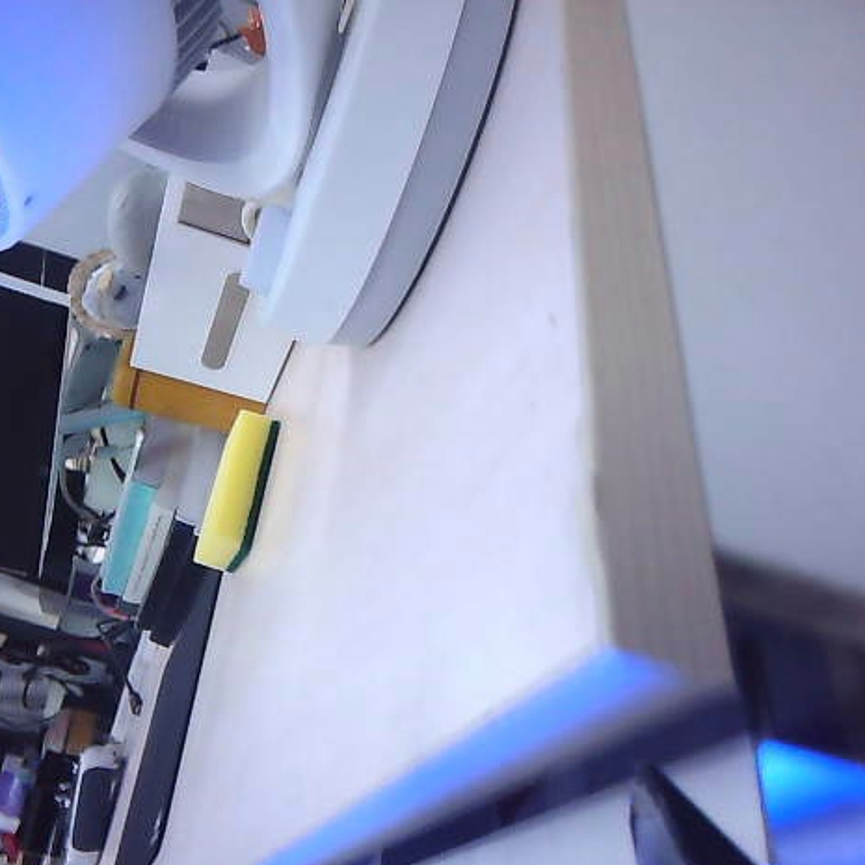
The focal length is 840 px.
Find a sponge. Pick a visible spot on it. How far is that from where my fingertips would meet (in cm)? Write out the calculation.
Where the fingertips would meet: pixel (298, 773), depth ≈ 9.6 cm
Sponge: pixel (240, 484), depth ≈ 60.0 cm
Forward = object depth − fingertip depth = 60.0 − 9.6 = 50.4 cm
Right of the fingertips ≈ -8.8 cm
Down from the fingertips ≈ -0.8 cm
Straight-line distance = √(forward² + right² + down²) = √(50.4² + (-8.8)² + (-0.8)²) = 51.2 cm
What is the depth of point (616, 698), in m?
0.150
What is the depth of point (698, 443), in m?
0.166
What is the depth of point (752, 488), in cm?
16.2
